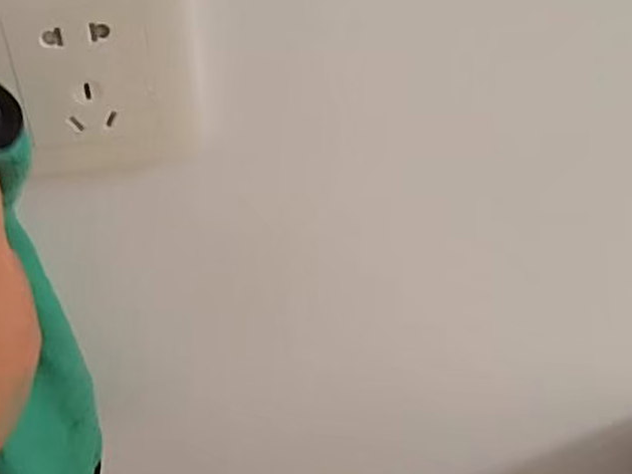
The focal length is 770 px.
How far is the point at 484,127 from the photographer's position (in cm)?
70.2

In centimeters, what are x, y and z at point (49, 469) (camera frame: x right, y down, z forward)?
(-12.6, 10.9, 35.9)

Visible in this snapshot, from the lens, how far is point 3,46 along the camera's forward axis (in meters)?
0.26

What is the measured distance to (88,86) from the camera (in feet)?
0.92

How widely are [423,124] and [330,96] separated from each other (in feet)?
0.29

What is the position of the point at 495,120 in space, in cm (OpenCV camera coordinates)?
(15.2, -10.4, 69.7)

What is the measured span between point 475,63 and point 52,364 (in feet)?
1.57

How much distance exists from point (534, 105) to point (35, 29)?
1.662 feet

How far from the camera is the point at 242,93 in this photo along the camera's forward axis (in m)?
0.71

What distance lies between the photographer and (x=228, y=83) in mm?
716

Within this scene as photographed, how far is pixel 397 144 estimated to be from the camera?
2.391 feet

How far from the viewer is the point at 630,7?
2.063 feet

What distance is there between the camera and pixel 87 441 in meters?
0.38

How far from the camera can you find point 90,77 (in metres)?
0.28

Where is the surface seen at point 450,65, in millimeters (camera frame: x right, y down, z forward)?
(116, -154, 701)

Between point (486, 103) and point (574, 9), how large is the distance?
0.334ft

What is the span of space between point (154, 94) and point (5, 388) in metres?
0.12
